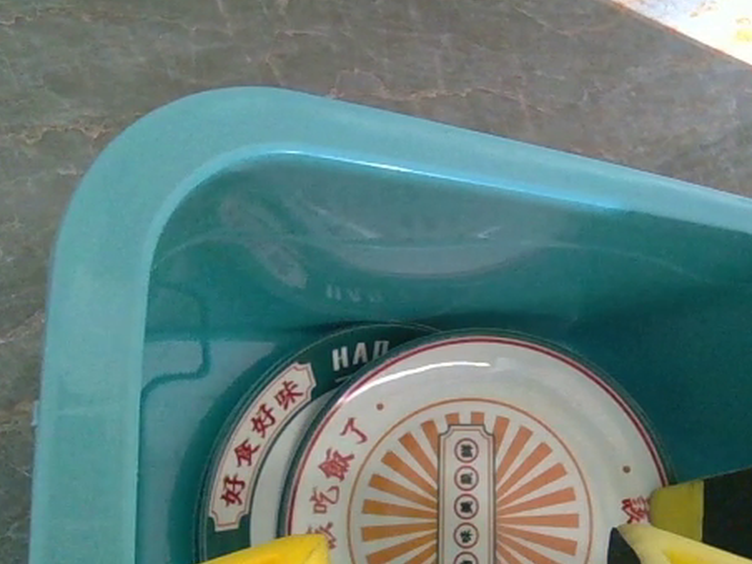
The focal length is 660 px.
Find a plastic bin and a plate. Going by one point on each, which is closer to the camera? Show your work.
Plastic bin: pixel (250, 222), depth ≈ 16.6 cm
Plate: pixel (465, 479), depth ≈ 29.3 cm
Depths: 16.6 < 29.3
Closer to the camera: plastic bin
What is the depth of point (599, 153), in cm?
48.1
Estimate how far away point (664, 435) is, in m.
0.384
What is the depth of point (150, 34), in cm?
30.4
